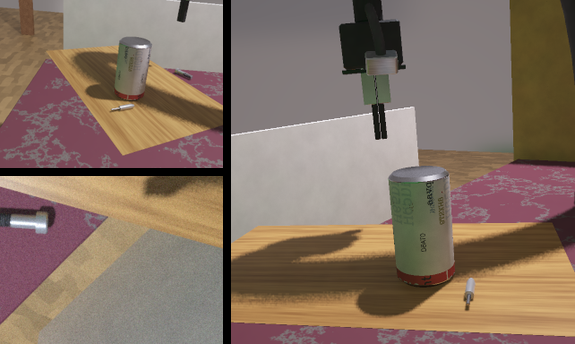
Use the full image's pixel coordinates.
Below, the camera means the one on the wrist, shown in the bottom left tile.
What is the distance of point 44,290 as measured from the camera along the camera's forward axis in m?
1.096

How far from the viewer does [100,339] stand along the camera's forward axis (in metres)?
0.829

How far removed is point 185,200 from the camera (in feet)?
0.801

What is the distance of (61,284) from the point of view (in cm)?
109.4

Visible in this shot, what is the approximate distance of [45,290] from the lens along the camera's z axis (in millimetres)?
1096

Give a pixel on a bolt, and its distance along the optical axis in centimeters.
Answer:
(14, 220), 22.3 centimeters

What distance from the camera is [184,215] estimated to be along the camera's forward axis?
0.248 meters

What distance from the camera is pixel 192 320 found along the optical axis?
636mm

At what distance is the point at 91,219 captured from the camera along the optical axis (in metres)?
0.242
